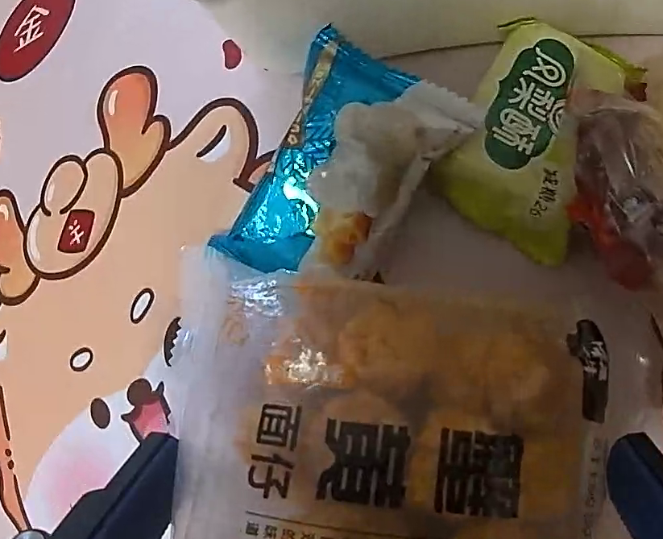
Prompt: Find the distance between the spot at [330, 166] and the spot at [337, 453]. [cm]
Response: about 6.8 centimeters

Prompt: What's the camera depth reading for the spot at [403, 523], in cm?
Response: about 8.2 centimeters

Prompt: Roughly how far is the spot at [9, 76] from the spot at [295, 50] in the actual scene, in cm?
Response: about 16.2 centimeters

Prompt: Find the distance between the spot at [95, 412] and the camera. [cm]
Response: about 15.5 centimeters

